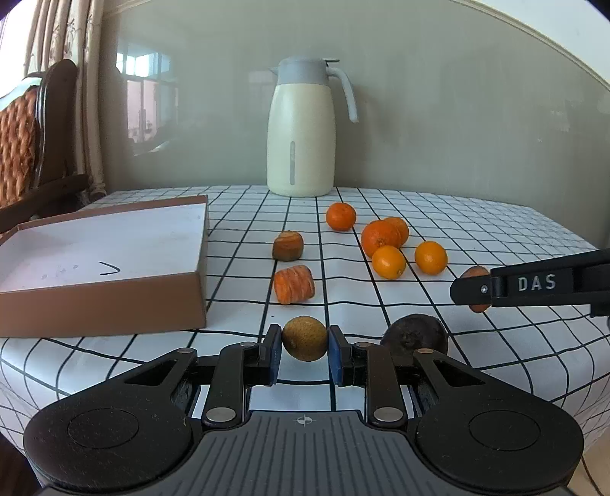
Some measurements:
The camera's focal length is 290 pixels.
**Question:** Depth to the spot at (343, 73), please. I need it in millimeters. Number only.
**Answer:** 433

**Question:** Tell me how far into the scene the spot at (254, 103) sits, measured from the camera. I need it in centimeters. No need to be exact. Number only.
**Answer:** 56

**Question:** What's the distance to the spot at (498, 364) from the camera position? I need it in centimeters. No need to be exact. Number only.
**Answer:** 16

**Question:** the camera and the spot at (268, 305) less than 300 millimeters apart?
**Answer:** yes

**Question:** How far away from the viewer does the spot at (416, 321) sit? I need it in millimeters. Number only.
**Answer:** 160

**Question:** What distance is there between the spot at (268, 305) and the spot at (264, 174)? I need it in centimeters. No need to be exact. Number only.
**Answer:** 48

